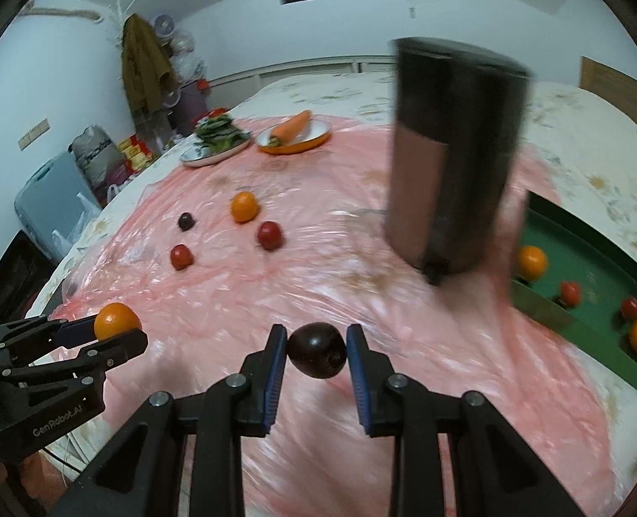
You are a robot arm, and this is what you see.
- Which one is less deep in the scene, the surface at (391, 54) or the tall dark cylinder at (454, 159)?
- The tall dark cylinder at (454, 159).
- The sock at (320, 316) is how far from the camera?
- I can't see the sock here.
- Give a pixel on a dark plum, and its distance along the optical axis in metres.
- (318, 350), 0.105 metres
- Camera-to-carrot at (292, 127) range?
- 0.508 metres.
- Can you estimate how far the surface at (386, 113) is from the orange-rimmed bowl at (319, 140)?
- 0.259 metres.
